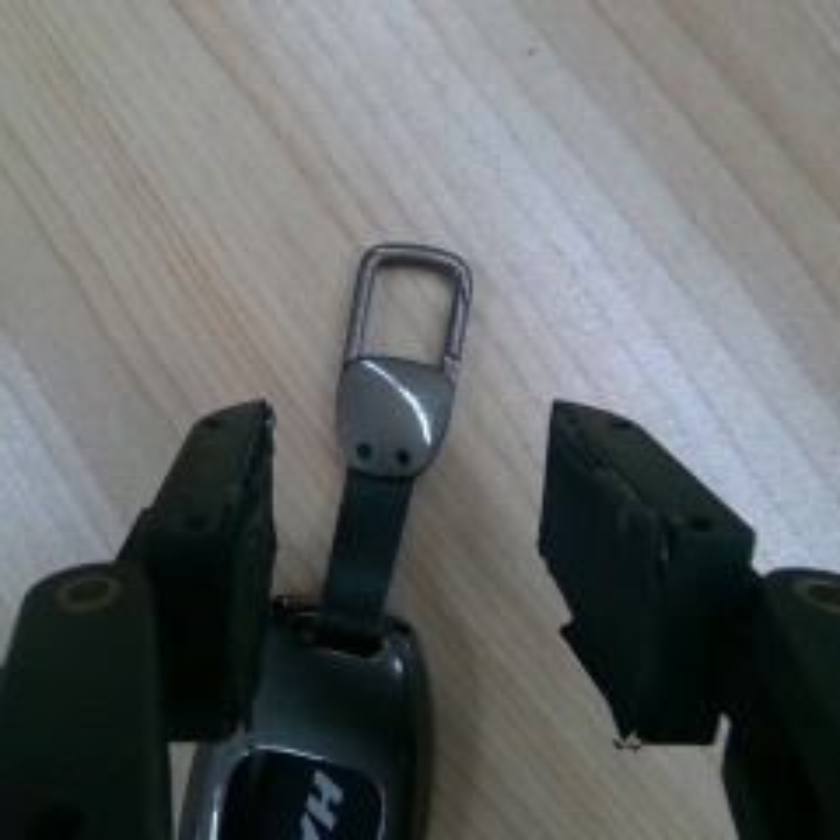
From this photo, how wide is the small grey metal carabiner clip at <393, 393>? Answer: 2.0 centimetres.
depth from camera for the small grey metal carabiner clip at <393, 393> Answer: 13.4 centimetres.
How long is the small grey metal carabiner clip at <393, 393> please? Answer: 4.2 centimetres.
